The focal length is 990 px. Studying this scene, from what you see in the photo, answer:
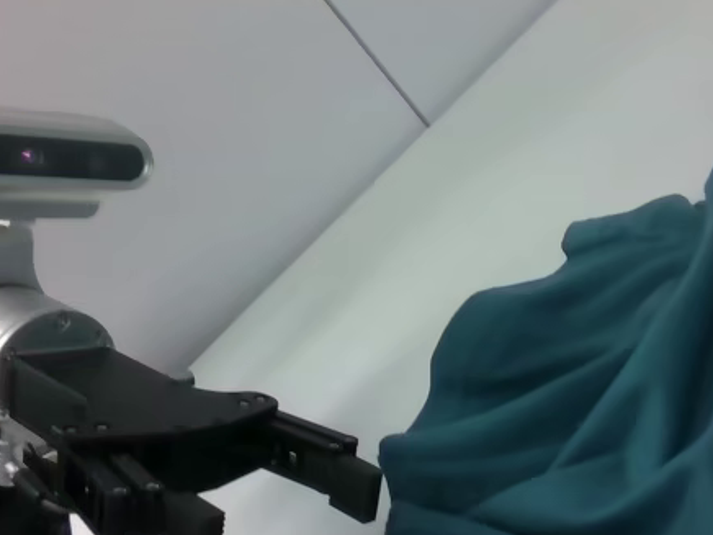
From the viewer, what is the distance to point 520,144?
0.67 m

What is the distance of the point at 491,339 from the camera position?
44.2 centimetres

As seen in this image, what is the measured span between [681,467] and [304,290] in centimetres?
46.6

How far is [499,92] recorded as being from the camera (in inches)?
31.07

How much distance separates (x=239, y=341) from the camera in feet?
2.57

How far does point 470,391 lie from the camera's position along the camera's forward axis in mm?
427

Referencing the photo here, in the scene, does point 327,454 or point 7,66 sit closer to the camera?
point 327,454

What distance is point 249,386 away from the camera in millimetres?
692

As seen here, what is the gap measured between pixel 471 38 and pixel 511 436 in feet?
1.80

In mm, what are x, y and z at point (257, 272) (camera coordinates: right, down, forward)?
(-84, 4, 840)

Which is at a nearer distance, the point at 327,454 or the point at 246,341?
the point at 327,454

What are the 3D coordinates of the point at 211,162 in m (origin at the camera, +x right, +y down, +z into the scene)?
(-0.118, -0.085, 0.816)

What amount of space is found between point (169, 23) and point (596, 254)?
1.510 ft

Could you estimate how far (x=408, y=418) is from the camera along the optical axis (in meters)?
0.50

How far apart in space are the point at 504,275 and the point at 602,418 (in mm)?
184

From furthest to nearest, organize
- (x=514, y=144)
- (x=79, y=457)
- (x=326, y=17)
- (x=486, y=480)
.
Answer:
(x=326, y=17) → (x=514, y=144) → (x=486, y=480) → (x=79, y=457)

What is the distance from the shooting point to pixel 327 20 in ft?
2.73

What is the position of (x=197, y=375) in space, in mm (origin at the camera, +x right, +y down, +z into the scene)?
(-128, 87, 796)

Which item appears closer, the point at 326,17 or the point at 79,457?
the point at 79,457

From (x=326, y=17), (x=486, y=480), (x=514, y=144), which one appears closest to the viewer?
(x=486, y=480)

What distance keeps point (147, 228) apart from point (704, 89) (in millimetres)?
449

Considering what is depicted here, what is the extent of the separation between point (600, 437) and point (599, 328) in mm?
64

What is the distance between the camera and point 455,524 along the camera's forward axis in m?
0.38
